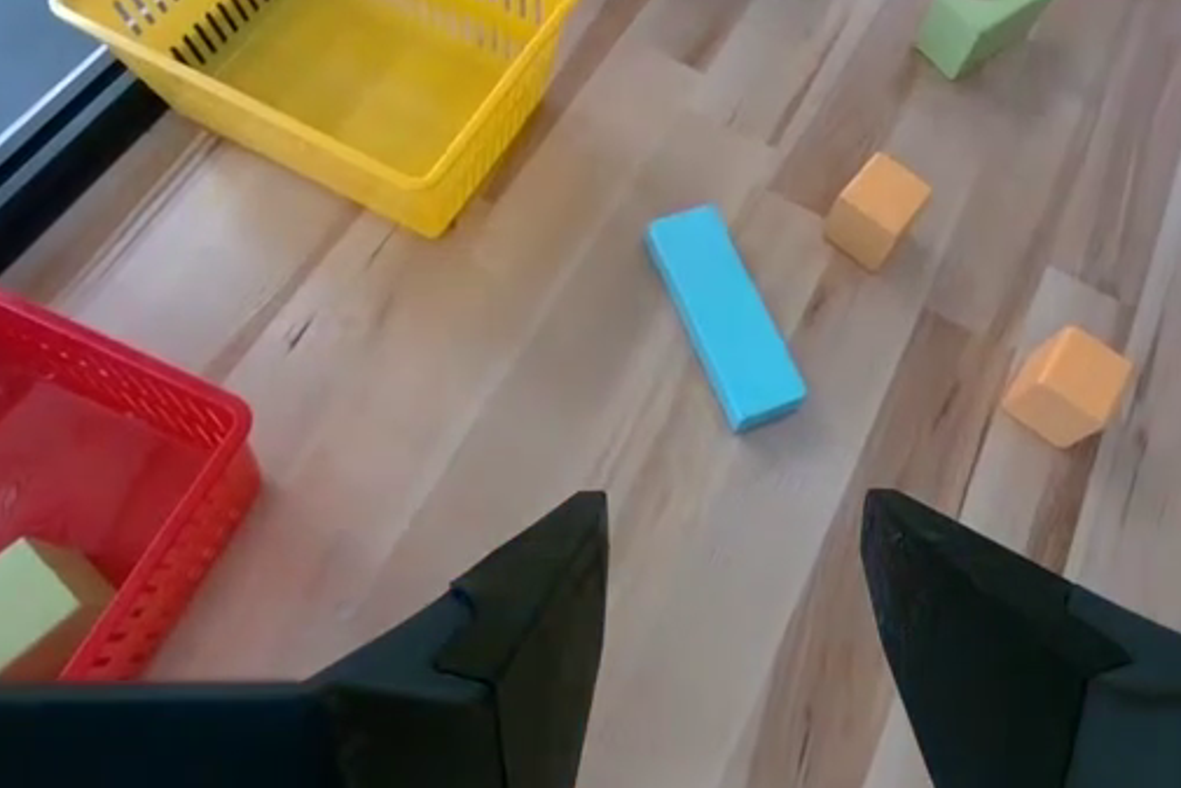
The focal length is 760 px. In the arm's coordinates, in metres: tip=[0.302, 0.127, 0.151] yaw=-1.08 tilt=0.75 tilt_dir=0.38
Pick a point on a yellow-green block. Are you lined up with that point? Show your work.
Yellow-green block: at (8, 602)
Spot straight below the gripper: (658, 637)
Offset right in the image ≈ -0.190 m
Offset up in the image ≈ 0.005 m
Image right, in the arm's axes = (cos(yaw), sin(yaw)) = (cos(-1.08), sin(-1.08)) = (0.471, -0.882)
Image up, in the arm's axes = (-sin(yaw), cos(yaw)) = (0.882, 0.471)
Move = offset right × image right + offset up × image up = -0.190 × (0.471, -0.882) + 0.005 × (0.882, 0.471) = (-0.085, 0.170) m
New position = tip + move = (0.302, 0.127) + (-0.085, 0.170) = (0.217, 0.297) m
Length of the move = √((-0.085)² + 0.170²) = 0.190 m
Lined up (within 0.02 m)? 0.190 ≥ 0.02, so no
